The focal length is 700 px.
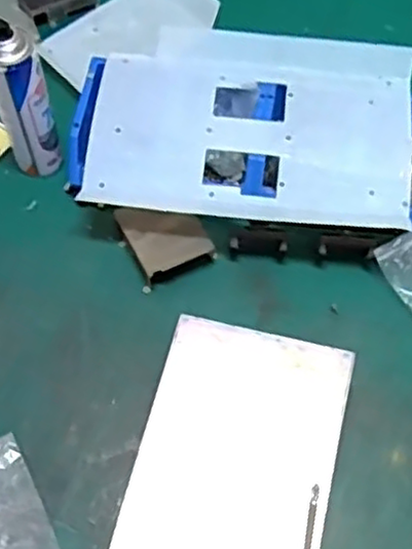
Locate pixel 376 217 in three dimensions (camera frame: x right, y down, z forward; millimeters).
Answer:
(215, -68, 901)

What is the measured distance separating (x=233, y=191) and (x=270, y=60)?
0.725ft

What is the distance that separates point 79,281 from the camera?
930 millimetres

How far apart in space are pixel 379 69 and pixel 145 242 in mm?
403

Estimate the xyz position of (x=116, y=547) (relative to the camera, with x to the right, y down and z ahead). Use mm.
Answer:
(-91, 278, 673)

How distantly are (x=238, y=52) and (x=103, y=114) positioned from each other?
0.218m

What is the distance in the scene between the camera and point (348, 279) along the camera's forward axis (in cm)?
92.9

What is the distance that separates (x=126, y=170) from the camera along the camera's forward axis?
0.941 meters

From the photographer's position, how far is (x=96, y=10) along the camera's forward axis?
46.68 inches

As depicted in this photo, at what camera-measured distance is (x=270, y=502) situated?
2.324ft

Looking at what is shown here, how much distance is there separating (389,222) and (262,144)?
0.639 feet

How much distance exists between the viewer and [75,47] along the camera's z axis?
115.0cm

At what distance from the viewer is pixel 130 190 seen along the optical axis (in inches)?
36.71

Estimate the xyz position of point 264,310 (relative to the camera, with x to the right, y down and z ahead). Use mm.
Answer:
(77, 50, 919)

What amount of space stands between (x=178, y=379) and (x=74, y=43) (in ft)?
2.059

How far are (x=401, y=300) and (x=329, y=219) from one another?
139 millimetres

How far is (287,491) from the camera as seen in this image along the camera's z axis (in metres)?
0.713

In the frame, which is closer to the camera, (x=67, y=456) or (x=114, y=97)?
(x=67, y=456)

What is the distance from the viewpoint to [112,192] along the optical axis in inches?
36.77

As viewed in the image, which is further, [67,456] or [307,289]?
[307,289]
